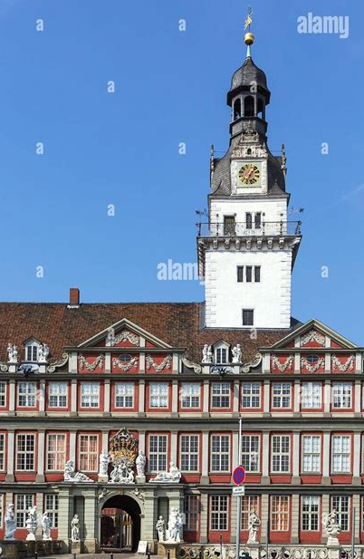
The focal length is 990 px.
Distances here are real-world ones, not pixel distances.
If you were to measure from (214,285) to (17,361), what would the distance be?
13.4 m

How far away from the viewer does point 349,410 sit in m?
59.3

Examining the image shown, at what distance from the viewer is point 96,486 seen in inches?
2262

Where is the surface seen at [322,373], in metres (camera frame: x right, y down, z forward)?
(8.43, 5.64, 59.51)

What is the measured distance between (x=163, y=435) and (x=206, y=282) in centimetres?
1069

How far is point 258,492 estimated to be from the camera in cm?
5863

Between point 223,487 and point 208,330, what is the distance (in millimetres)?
10427

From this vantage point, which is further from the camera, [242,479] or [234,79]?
[234,79]

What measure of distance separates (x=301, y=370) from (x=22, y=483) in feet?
59.2

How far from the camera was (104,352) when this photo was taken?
6038 centimetres

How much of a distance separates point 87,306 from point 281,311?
13.0 m

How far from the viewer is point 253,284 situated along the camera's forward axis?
211ft

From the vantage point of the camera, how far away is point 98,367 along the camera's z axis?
60.5 meters

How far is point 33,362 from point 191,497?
1279 centimetres

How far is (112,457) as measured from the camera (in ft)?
194

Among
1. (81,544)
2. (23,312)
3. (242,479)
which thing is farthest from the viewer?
(23,312)

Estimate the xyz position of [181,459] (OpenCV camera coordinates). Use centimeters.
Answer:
(-3, 1080, 5947)

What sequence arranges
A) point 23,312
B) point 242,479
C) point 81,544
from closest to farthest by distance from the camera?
point 242,479, point 81,544, point 23,312

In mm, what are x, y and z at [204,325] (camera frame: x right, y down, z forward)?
(1439, 2997, 64523)

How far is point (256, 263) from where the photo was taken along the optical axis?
211 ft

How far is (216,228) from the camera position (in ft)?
212

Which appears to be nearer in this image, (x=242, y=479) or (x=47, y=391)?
(x=242, y=479)
